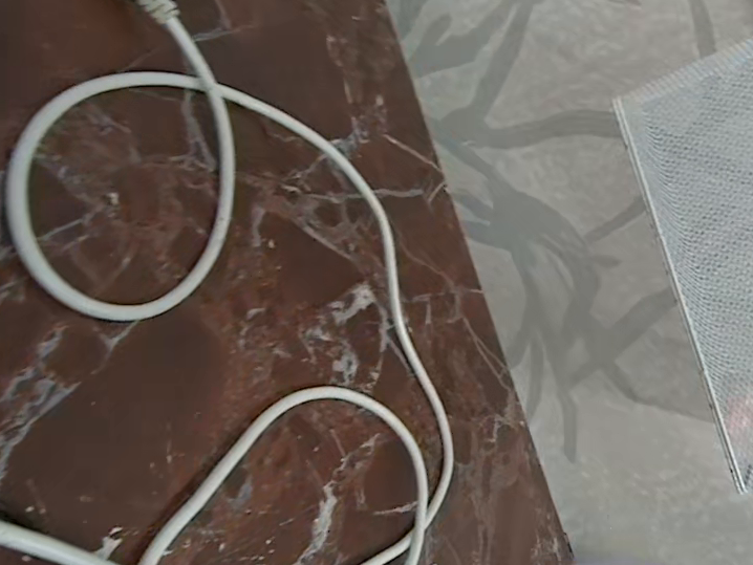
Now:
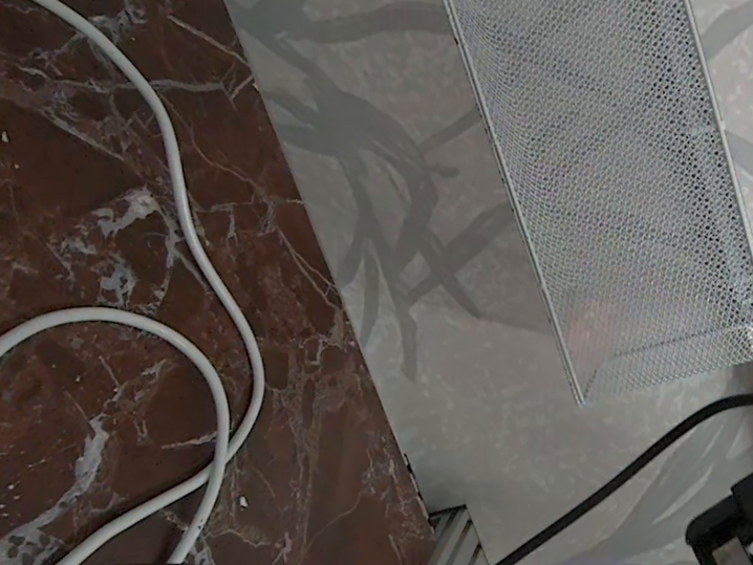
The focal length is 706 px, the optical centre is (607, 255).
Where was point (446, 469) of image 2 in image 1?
[602, 549]
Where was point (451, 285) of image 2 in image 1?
[610, 369]
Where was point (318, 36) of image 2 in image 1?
[497, 143]
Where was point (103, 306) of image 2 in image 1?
[335, 386]
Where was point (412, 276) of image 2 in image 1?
[574, 359]
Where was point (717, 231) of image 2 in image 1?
out of view
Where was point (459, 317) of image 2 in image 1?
[618, 400]
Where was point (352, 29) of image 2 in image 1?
[527, 136]
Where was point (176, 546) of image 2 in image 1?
out of view
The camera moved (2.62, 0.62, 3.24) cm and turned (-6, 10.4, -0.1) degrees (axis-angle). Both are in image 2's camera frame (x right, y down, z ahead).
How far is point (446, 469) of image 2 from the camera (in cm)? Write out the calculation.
In image 1: (602, 549)
Lens distortion: small, but non-square pixels can throw off triangulation
Estimated depth ≈ 77.9 cm
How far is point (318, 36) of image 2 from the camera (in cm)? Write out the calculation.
In image 1: (497, 143)
Lens distortion: small, but non-square pixels can throw off triangulation
Estimated depth ≈ 68.2 cm
